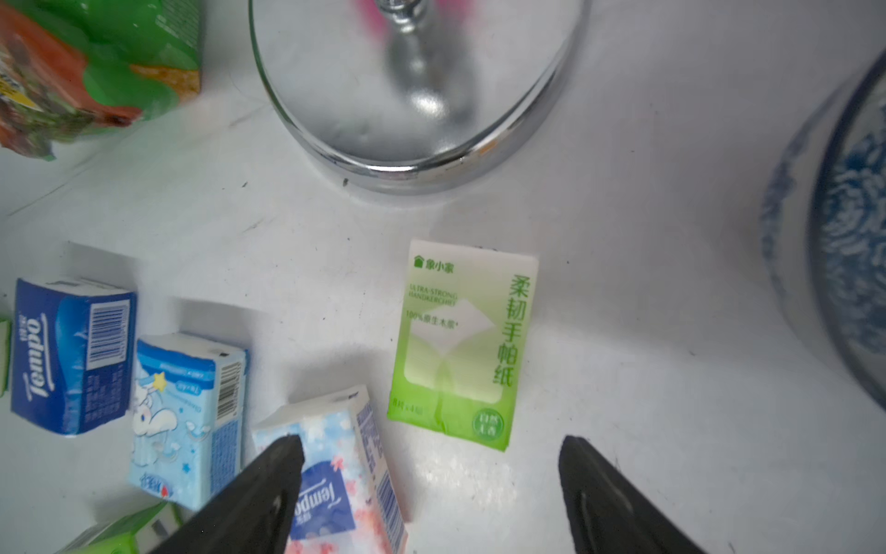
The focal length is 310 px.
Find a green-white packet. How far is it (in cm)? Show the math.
Location: (460, 345)
Opposite edges: (446, 434), (475, 247)
Size in the image = sqrt((475 - 446)^2 + (434 - 247)^2) = 189 px
True size ≈ 7.2 cm
Distance = focal length * true size / size in the image = 310 * 7.2 / 189 = 11.8 cm
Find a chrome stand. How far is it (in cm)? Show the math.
Location: (413, 144)
Opposite edges: (269, 97), (559, 97)
Size in the image = 559 - 269 = 290 px
True size ≈ 12.8 cm
Distance = focal length * true size / size in the image = 310 * 12.8 / 290 = 13.7 cm
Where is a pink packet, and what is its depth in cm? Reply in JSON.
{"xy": [335, 480], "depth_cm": 13.8}
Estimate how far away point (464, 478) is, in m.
0.154
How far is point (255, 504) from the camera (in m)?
0.072
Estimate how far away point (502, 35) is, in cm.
12.1
